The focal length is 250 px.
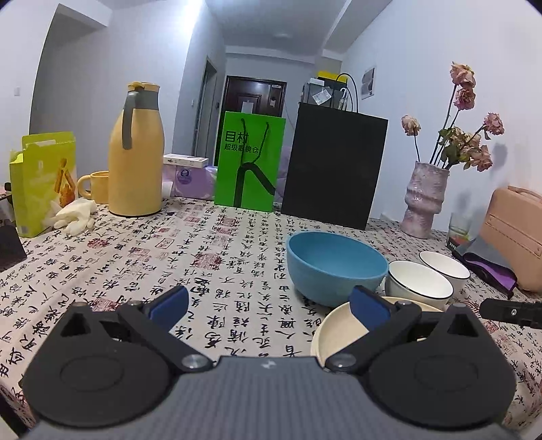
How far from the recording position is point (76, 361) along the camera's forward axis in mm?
46

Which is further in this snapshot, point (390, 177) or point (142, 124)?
point (390, 177)

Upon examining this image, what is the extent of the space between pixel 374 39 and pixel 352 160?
2.436 meters

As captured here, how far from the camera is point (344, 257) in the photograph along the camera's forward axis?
410mm

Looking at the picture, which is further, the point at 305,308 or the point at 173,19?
the point at 173,19

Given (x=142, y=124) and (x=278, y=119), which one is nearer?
(x=142, y=124)

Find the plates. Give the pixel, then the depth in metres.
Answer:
[339,335], 0.268 metres

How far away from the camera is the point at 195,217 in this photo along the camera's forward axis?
0.619 meters

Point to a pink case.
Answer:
[515, 237]

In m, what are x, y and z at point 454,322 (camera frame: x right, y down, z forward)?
(0.072, 0.038, 0.074)

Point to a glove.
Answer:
(75, 217)

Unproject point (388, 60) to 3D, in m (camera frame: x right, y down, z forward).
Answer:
(1.076, -1.490, 1.745)

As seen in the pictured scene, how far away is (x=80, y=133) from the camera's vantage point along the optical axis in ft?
8.657

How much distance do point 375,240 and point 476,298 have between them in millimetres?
328

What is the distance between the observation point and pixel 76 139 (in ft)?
8.726

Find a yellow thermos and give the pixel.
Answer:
[136, 156]

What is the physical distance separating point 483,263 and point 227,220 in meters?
0.697

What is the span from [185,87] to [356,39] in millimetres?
2394

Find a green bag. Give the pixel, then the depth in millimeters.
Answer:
(249, 159), 711 millimeters

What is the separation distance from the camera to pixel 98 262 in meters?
0.340

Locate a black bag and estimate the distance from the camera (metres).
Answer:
[334,166], 0.692 metres

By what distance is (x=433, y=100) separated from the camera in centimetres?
115.8

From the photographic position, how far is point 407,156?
149.6cm
